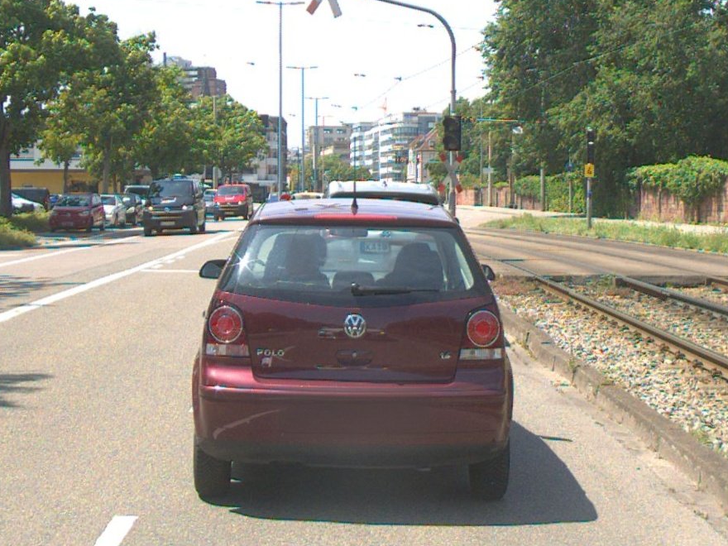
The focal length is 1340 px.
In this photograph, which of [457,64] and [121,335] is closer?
[121,335]

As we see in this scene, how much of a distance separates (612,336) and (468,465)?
342 inches

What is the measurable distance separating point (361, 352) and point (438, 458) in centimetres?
59

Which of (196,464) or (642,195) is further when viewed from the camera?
(642,195)

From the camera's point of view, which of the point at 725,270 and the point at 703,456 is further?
the point at 725,270

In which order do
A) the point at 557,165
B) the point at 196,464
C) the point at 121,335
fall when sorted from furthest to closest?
the point at 557,165
the point at 121,335
the point at 196,464

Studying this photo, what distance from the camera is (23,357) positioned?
1221 centimetres

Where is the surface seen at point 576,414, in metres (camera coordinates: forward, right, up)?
(9.58, 1.51, -0.96)

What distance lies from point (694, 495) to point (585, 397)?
3.34 m

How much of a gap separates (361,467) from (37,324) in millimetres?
9671

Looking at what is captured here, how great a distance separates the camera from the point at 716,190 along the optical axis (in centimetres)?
5208

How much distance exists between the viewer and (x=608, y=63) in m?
69.3

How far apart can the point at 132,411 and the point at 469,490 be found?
340cm

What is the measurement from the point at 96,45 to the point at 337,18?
855 inches

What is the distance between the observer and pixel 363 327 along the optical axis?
6.24 meters

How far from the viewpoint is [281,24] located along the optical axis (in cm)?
6386

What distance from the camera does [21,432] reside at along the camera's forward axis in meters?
8.54

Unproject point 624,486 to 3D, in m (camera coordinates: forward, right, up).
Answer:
(7.34, 1.42, -1.10)

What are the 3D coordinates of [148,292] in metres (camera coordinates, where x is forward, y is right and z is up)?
(20.01, -3.21, -0.27)

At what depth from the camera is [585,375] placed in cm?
1110

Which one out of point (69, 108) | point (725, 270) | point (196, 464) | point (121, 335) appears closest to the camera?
point (196, 464)

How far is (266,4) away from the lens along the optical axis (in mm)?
63730

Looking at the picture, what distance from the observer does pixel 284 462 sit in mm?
6261
